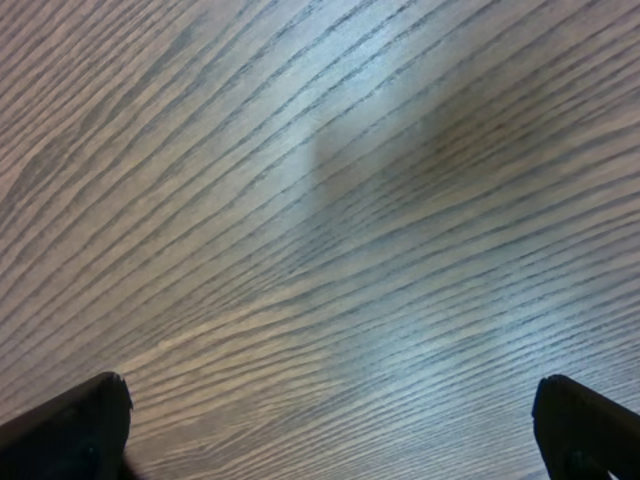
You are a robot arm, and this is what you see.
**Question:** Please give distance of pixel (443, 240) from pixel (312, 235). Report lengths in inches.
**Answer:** 2.4 in.

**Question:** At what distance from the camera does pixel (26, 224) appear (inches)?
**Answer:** 9.5 in.

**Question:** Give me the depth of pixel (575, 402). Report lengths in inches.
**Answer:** 3.1 in.

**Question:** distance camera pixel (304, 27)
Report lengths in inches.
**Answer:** 6.9 in.

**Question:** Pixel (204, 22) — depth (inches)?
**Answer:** 7.2 in.

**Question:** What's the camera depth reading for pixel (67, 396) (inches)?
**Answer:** 3.1 in.

